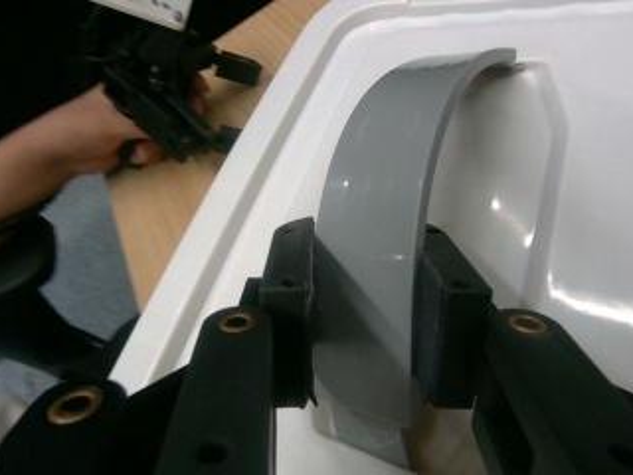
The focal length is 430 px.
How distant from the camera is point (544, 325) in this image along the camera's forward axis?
69 mm

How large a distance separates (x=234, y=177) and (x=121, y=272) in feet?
3.586

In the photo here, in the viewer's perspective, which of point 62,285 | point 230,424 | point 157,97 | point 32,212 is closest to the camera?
point 230,424

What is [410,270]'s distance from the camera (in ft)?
0.258

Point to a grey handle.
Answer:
(394, 189)

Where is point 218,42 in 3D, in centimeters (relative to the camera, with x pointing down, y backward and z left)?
(-21.3, -46.8, 10.7)

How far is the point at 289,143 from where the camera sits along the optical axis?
206mm

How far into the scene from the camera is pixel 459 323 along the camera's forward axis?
0.232ft

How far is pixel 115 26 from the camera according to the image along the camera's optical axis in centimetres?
30.8

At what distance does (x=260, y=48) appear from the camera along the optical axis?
0.433 metres

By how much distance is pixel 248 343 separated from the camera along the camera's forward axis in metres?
0.066

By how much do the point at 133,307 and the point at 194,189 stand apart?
85.5cm

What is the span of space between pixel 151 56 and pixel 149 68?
0.015 meters

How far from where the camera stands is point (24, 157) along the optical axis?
343 millimetres

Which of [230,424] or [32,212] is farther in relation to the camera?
[32,212]

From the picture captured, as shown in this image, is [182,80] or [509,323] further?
[182,80]

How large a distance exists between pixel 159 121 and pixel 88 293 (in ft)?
3.403

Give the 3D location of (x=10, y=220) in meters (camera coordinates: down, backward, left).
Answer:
(-0.015, -0.372, 0.267)
